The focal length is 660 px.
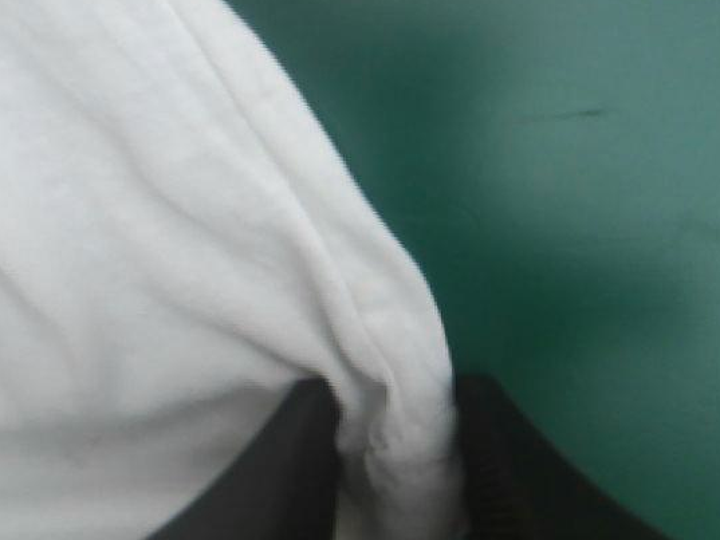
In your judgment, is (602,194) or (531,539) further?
(602,194)

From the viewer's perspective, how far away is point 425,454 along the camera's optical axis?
0.114 metres

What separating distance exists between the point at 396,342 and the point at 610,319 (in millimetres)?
34

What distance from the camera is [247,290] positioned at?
111mm

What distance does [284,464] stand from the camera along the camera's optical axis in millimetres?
89

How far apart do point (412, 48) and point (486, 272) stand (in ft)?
0.116

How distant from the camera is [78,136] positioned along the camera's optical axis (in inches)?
4.17

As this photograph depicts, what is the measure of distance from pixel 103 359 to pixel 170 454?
0.071 ft

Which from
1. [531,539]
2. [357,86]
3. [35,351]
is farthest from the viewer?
[35,351]

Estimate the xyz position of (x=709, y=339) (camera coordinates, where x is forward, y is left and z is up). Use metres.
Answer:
(0.102, -0.054, -0.011)

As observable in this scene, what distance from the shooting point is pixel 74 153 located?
0.107 metres

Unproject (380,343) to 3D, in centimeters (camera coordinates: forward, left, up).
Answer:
(10.9, -0.3, -1.2)

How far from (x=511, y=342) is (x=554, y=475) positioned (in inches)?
1.05

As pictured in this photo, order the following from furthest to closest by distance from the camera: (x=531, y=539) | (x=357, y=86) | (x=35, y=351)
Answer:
(x=35, y=351) > (x=357, y=86) > (x=531, y=539)

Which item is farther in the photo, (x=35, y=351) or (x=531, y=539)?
(x=35, y=351)

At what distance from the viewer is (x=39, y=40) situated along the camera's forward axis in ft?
0.328

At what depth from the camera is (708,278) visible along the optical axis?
0.099 m

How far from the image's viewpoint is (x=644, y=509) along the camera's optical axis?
0.382 ft

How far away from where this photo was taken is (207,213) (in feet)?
0.351

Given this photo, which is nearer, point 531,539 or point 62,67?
point 531,539

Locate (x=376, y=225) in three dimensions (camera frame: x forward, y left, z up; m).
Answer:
(0.105, -0.003, 0.007)

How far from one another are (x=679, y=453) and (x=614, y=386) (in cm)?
1.9

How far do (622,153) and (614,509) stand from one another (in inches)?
1.89
